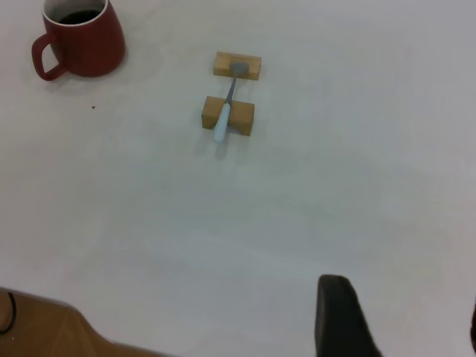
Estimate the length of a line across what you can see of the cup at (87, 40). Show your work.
True size ≈ 10.7 cm
Edges: (36, 40), (124, 40)
Apparent size = 124 - 36 = 88 px
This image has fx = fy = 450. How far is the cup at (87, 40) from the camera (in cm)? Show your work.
Distance = focal length × true size / apparent size = 450 × 10.7 / 88 = 54.7 cm
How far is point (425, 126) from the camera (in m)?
0.577
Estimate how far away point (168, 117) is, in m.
0.570
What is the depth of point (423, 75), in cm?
61.9
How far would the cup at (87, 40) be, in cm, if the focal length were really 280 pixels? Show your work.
Distance = focal length × true size / apparent size = 280 × 10.7 / 88 = 34.0 cm
